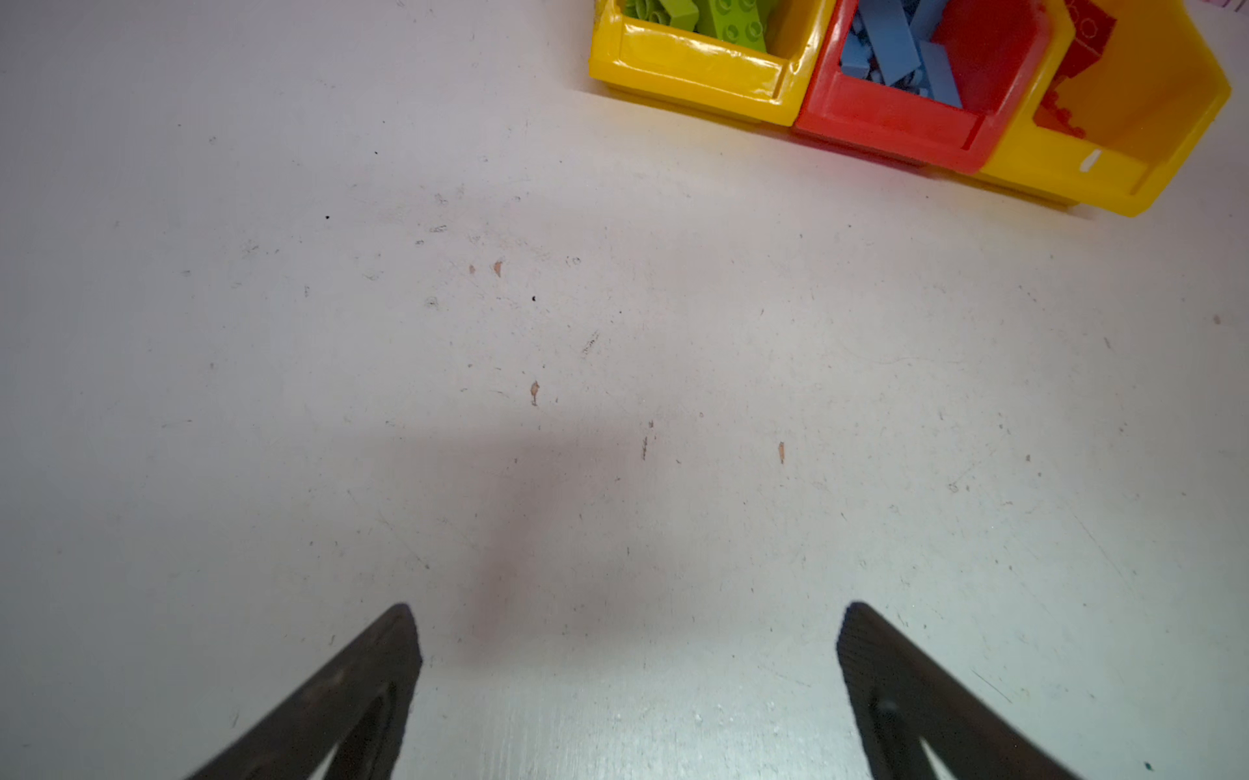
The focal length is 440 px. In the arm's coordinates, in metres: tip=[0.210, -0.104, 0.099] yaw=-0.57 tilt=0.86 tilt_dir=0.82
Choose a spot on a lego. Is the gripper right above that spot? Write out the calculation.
Lego: pixel (895, 50)
Where the gripper would land: (578, 603)
Gap right in the picture: about 0.175 m
Gap up in the picture: about 0.282 m
Picture right, in the arm's axes = (cos(yaw), sin(yaw)) = (cos(-0.57), sin(-0.57)) = (0.842, -0.540)
Picture up, in the arm's axes = (-sin(yaw), cos(yaw)) = (0.540, 0.842)
Move = gap right * picture right + gap up * picture up = 0.175 * (0.842, -0.540) + 0.282 * (0.540, 0.842) = (0.300, 0.143) m
Target = tip + move = (0.210, -0.104) + (0.300, 0.143) = (0.510, 0.039) m
Length of the move = sqrt(0.300^2 + 0.143^2) = 0.332 m
Lined up (within 0.02 m)? 0.332 >= 0.02, so no
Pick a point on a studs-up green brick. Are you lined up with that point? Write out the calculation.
Studs-up green brick: pixel (726, 28)
Where the gripper would land: (578, 603)
Gap right in the picture: about 0.071 m
Gap up in the picture: about 0.286 m
Picture right, in the arm's axes = (cos(yaw), sin(yaw)) = (cos(-0.57), sin(-0.57)) = (0.842, -0.540)
Picture up, in the arm's axes = (-sin(yaw), cos(yaw)) = (0.540, 0.842)
Move = gap right * picture right + gap up * picture up = 0.071 * (0.842, -0.540) + 0.286 * (0.540, 0.842) = (0.214, 0.202) m
Target = tip + move = (0.210, -0.104) + (0.214, 0.202) = (0.424, 0.098) m
Length of the move = sqrt(0.214^2 + 0.202^2) = 0.294 m
Lined up (within 0.02 m)? 0.294 >= 0.02, so no
